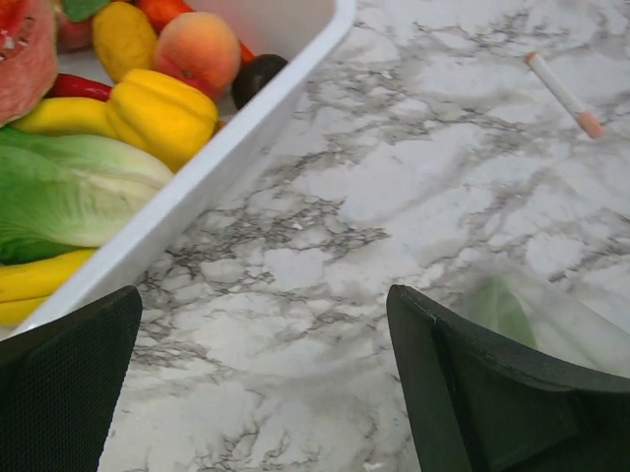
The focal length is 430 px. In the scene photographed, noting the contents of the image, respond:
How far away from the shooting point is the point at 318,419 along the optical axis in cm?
36.9

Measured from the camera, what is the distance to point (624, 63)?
542mm

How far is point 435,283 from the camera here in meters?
0.423

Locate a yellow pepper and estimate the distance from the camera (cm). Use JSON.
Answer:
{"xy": [158, 113], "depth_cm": 33.7}

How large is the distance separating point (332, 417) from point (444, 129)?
1.043 feet

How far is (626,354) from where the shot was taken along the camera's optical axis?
436mm

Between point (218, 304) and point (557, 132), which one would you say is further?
point (557, 132)

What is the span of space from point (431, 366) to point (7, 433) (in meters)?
0.092

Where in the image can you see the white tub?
[257, 128]

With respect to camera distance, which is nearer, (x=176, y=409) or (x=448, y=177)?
(x=176, y=409)

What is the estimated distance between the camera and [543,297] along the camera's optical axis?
438mm

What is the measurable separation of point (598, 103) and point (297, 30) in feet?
1.234

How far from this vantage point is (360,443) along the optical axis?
0.370 metres

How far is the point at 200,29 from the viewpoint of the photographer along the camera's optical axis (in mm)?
353

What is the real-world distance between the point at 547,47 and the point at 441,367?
1.824 feet

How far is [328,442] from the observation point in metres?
0.365

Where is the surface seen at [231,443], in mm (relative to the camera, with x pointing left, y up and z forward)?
(70, -176, 352)

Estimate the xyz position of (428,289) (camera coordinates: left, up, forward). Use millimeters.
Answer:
(-109, -52, 420)

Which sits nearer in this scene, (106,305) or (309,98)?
(106,305)
